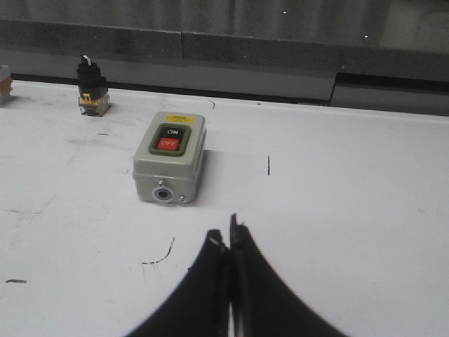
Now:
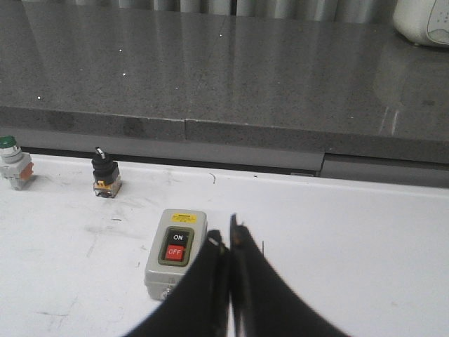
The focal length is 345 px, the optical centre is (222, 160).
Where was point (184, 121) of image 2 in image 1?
[180, 33]
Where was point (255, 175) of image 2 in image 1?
[259, 103]
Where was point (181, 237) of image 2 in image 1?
[176, 132]
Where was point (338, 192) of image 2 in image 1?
[350, 118]
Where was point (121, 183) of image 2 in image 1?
[110, 105]
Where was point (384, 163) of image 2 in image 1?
[401, 87]
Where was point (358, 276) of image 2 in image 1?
[377, 187]
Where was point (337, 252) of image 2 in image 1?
[353, 166]
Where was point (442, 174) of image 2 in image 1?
out of view
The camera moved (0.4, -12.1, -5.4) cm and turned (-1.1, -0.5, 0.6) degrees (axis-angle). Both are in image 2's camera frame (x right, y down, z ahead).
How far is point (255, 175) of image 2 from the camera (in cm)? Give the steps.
Same point in image 1: (259, 103)
Lens distortion: small
Corrected for the turn = (259, 103) rotated by (1.1, 0.5, -0.6) degrees = (262, 96)
Parallax in y = 96 - 175 = -79 px
Pixels from centre = 96 - 160 = -64 px
Depth = (focal length * move down - pixels from centre * move ahead) / parallax = (345 * (-12.1) - (-64) * (-5.4)) / (-79) = (-4174.5 - 345.6) / (-79) = -4520.1 / (-79) = 57.2 cm
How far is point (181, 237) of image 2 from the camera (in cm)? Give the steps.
Same point in image 1: (176, 132)
Lens distortion: small
Corrected for the turn = (176, 132) rotated by (1.1, 0.5, -0.6) degrees = (179, 126)
Parallax in y = 126 - 237 = -111 px
Pixels from centre = 126 - 160 = -34 px
Depth = (focal length * move down - pixels from centre * move ahead) / parallax = (345 * (-12.1) - (-34) * (-5.4)) / (-111) = (-4174.5 - 183.6) / (-111) = -4358.1 / (-111) = 39.3 cm
